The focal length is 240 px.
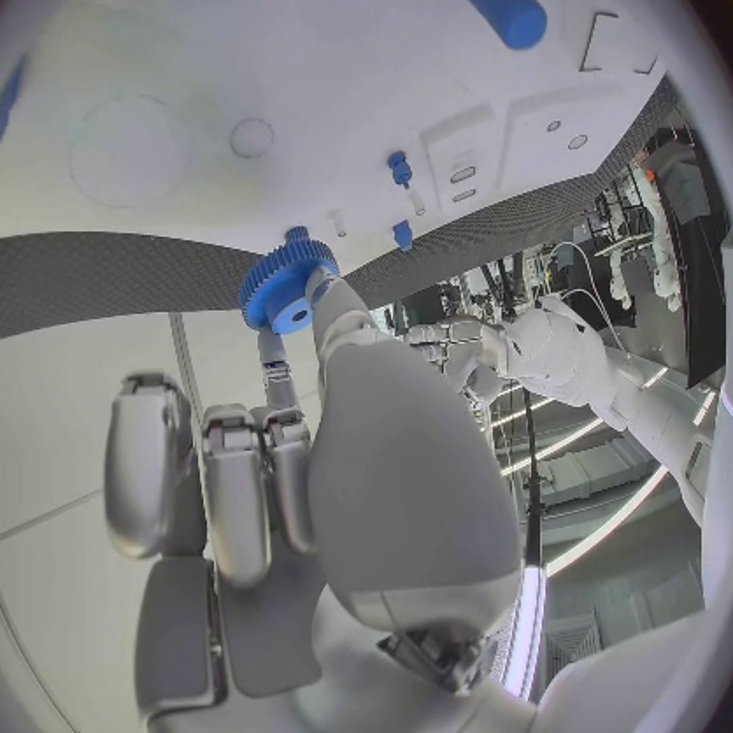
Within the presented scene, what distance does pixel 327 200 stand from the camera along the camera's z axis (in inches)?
6.80

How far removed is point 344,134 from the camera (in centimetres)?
11.6

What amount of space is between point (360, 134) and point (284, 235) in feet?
0.356

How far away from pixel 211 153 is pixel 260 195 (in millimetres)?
50

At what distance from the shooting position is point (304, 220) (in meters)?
0.187

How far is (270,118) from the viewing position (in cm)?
8.7

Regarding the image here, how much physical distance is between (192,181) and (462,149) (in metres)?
0.182

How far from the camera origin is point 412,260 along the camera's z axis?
411 mm

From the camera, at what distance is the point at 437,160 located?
0.499 feet

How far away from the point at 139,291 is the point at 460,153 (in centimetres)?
29.6

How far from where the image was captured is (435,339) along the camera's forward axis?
12.01 inches

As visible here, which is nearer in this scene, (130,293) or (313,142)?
(313,142)

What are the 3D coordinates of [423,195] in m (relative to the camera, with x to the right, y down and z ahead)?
(0.058, -0.133, 0.208)

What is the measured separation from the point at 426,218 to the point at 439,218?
0.070ft

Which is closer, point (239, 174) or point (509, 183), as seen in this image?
point (239, 174)

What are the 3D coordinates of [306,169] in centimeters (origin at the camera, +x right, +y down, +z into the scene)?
(-3.7, -10.4, 13.2)

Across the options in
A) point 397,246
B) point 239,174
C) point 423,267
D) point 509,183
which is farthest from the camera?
point 423,267

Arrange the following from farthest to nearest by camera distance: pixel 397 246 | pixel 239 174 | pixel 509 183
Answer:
pixel 397 246 → pixel 509 183 → pixel 239 174

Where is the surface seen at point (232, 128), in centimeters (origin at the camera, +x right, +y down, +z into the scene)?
(-6.2, -9.5, 8.2)

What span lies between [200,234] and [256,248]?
61 millimetres

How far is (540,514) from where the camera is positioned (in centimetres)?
56.3

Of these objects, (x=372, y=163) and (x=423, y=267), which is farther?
(x=423, y=267)

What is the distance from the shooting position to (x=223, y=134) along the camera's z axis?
0.082 m
